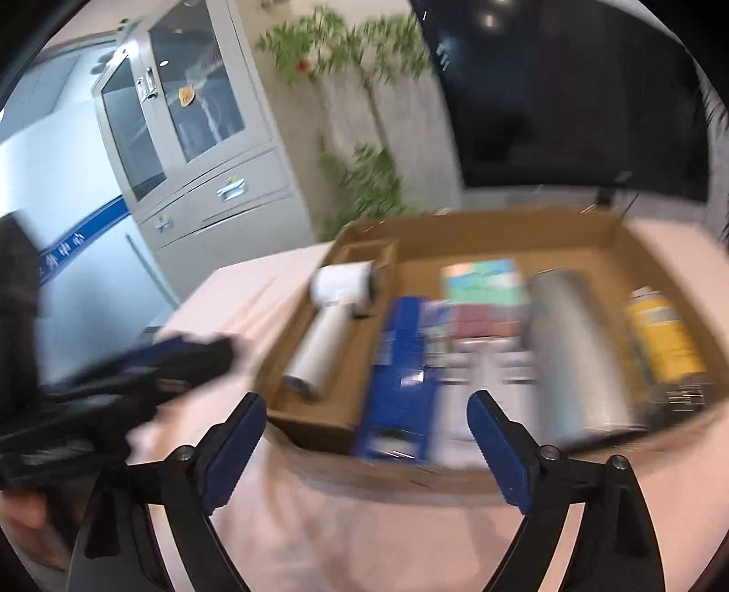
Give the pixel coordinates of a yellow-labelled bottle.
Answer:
(660, 337)

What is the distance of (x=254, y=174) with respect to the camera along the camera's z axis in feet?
2.49

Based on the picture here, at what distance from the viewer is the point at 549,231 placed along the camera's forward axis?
359 mm

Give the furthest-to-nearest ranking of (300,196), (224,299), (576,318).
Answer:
(300,196)
(224,299)
(576,318)

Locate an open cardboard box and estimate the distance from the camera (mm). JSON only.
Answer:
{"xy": [501, 223], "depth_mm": 379}

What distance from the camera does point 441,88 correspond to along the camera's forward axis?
56.5cm

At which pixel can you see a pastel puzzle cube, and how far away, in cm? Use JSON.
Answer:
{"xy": [483, 282], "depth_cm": 22.9}

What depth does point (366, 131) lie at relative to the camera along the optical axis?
3.117 feet

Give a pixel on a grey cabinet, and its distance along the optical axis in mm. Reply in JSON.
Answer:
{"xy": [196, 136], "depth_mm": 717}

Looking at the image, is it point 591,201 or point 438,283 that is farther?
point 591,201

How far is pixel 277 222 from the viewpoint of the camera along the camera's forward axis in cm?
85.4

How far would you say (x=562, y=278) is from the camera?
0.690 feet

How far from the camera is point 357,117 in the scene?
0.92 meters

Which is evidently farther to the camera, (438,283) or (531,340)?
(438,283)

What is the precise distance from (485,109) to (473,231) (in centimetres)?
49.1

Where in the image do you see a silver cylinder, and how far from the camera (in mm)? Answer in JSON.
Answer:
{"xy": [574, 355], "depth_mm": 157}

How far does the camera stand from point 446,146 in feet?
2.99

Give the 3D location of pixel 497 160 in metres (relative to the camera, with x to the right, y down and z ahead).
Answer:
(0.396, -0.443, 0.661)

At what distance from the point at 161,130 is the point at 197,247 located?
0.54m

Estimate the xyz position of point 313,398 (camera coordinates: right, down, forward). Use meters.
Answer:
(-0.041, 0.073, 0.232)

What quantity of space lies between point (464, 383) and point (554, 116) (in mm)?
810

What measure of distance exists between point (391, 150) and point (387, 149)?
18mm

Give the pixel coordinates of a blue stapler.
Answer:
(401,378)
